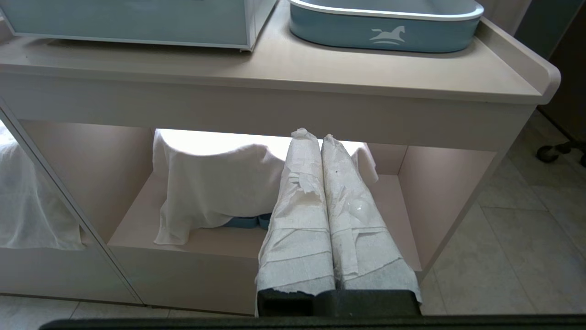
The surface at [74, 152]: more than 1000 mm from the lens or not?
no
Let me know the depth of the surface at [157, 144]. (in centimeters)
Maybe 74.1 cm.
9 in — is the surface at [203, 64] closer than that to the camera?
no
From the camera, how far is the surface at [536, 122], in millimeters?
Its depth is about 1904 mm.
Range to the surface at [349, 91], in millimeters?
The surface at [349, 91] sits about 417 mm away.
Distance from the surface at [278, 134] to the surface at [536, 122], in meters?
Around 2.136 m, point to point.
